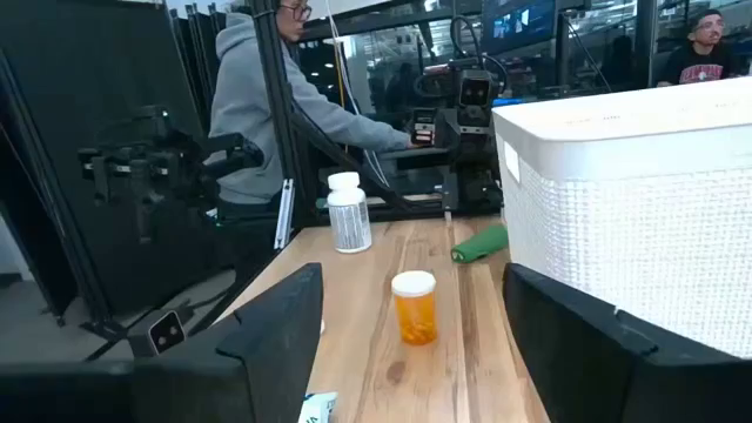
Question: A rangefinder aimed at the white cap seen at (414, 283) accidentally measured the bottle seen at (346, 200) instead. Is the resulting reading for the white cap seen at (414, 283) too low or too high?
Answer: Too high.

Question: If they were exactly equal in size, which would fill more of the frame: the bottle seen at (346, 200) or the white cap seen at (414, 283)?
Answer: The white cap.

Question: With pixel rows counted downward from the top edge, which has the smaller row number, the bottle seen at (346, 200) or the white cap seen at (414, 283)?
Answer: The bottle.

